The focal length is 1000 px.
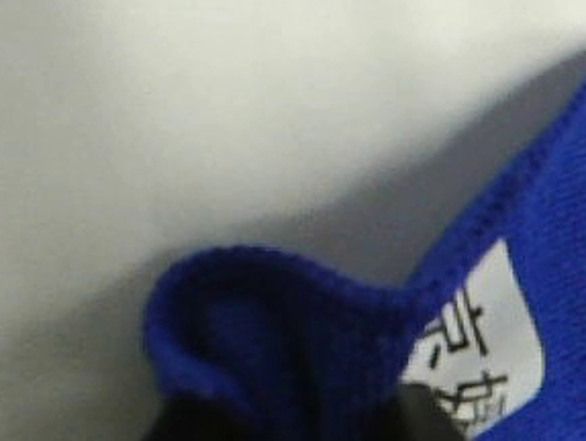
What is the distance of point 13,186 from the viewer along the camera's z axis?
0.369 ft

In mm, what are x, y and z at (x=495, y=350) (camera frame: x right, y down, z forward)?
(26, 16, 129)

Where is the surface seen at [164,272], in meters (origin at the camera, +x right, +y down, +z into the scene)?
(-0.016, 0.006, 0.122)

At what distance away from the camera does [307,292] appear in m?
0.112

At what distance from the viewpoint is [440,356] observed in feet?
0.401

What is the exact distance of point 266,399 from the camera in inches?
4.35

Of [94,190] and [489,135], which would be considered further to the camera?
[489,135]

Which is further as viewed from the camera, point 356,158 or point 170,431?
point 356,158

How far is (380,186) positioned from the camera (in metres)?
0.133

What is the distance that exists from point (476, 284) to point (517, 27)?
38 millimetres

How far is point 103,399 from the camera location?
4.76 inches

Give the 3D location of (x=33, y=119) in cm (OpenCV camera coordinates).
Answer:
(-2.9, -1.1, 11.2)

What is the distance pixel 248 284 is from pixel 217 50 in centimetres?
2.9

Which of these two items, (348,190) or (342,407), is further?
(348,190)

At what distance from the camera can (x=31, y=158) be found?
4.44 inches

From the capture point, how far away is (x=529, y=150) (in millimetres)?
138

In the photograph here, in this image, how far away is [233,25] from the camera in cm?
12.1

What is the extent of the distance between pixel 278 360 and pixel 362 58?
0.041 m

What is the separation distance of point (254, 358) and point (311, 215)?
24 millimetres

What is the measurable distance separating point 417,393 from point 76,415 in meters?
0.040

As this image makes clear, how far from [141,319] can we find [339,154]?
33mm
